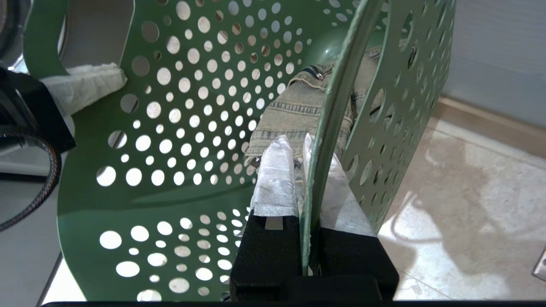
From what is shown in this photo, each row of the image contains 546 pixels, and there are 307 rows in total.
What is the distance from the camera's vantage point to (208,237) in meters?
0.310

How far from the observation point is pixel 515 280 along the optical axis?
562mm

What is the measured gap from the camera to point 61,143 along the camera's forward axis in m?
0.214

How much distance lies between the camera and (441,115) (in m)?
0.670

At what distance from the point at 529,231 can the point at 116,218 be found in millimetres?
771

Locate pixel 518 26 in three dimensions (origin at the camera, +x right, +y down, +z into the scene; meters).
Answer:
(0.344, -0.177, 0.378)

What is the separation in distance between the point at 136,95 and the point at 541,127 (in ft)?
2.632

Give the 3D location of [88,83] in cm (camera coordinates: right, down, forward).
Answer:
(-15.4, -5.7, 22.3)

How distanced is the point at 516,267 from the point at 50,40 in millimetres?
839

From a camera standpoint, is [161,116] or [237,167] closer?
[161,116]

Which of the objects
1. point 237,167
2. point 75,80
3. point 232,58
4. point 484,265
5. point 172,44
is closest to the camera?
point 75,80

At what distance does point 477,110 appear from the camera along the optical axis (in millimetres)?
615

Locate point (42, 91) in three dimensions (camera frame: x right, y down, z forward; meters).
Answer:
(-0.165, -0.043, 0.191)

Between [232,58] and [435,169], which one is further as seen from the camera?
[435,169]

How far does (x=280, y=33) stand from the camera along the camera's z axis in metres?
0.390

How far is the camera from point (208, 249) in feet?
0.956

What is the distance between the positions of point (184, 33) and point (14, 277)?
1.415 m

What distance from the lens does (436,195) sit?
0.645m

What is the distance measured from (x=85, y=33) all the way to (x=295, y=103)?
711 millimetres

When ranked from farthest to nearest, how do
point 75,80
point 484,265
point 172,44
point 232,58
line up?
point 484,265 → point 232,58 → point 172,44 → point 75,80

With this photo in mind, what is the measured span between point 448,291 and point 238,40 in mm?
680

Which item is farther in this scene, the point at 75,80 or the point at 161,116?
the point at 161,116

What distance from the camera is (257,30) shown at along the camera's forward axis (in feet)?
1.173
